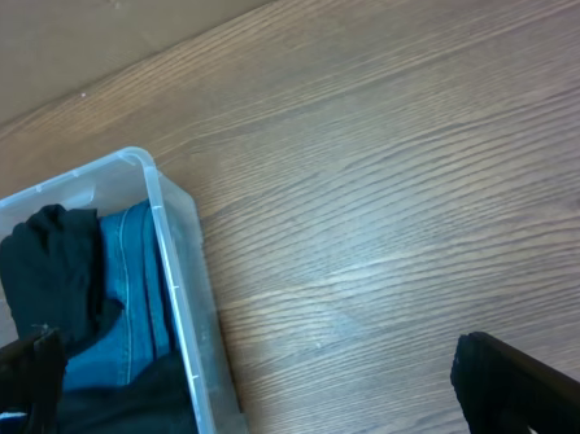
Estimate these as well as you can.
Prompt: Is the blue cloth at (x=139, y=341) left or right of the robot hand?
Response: left

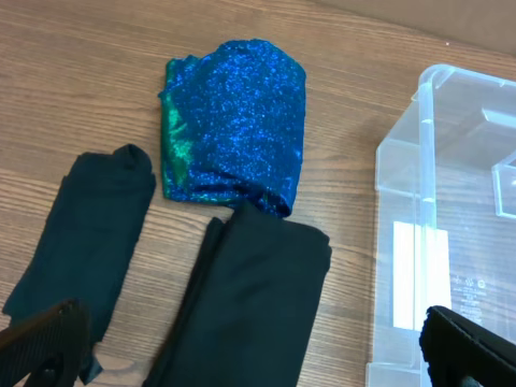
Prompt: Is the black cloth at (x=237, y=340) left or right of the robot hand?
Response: left

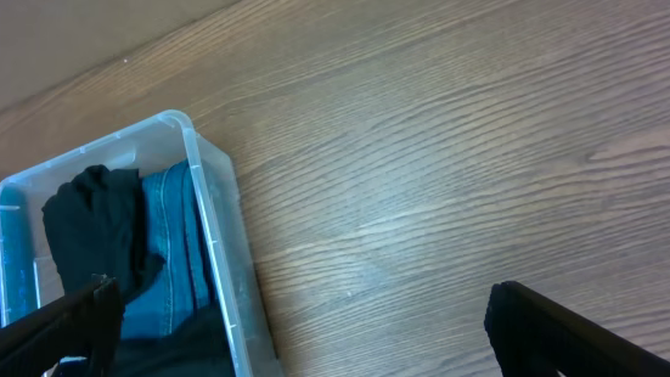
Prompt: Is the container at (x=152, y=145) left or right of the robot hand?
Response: left

